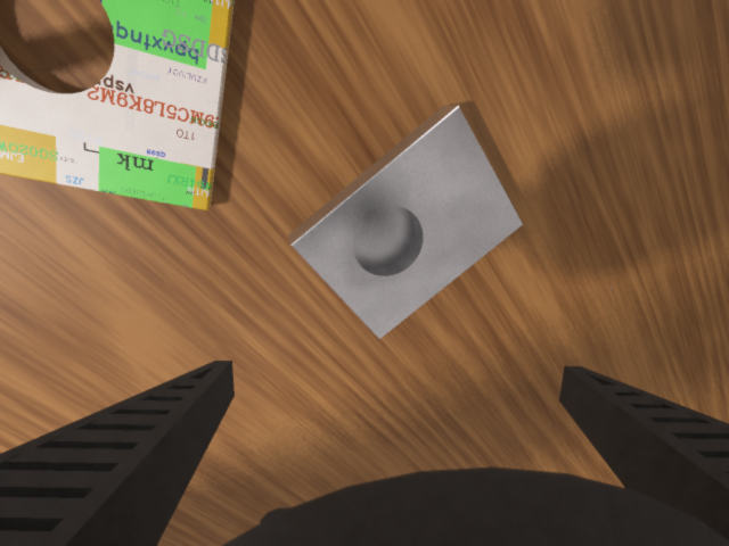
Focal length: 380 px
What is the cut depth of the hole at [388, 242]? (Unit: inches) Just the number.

0.4

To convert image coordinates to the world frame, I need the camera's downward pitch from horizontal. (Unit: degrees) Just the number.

64

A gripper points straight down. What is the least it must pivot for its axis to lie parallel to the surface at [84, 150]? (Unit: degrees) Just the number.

90

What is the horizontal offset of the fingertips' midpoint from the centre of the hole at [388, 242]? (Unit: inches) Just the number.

1.0

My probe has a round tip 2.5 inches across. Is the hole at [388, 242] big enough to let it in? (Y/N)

N

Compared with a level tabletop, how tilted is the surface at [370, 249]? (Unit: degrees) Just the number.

0

